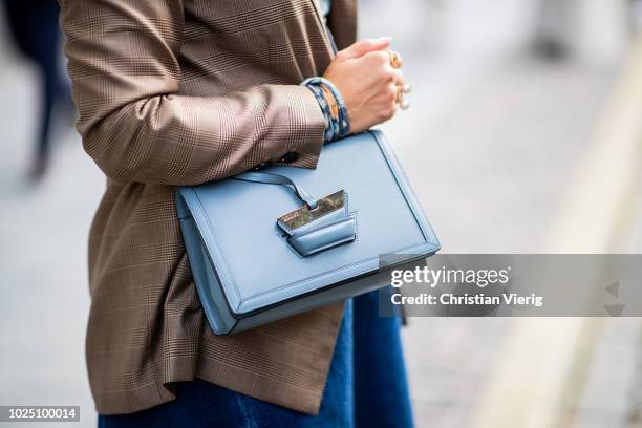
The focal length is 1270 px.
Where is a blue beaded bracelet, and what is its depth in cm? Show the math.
Location: (330, 121)
Edges: (316, 77), (342, 136)
Apparent size = √((342 − 316)² + (136 − 77)²) = 64 px
True size ≈ 6.6 cm
Depth = focal length × true size ÷ apparent size = 1270 × 6.6 ÷ 64 = 131.0 cm
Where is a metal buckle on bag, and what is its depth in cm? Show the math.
Location: (315, 213)
Edges: (283, 223), (344, 197)
Apparent size = √((344 − 283)² + (223 − 197)²) = 66 px
True size ≈ 6.5 cm
Depth = focal length × true size ÷ apparent size = 1270 × 6.5 ÷ 66 = 125.1 cm
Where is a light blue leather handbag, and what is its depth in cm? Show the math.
Location: (300, 234)
Edges: (193, 270), (411, 194)
Apparent size = √((411 − 193)² + (270 − 194)²) = 231 px
True size ≈ 22.6 cm
Depth = focal length × true size ÷ apparent size = 1270 × 22.6 ÷ 231 = 124.3 cm
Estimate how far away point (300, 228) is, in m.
1.23
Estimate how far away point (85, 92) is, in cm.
119.5
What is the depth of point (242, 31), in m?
1.24
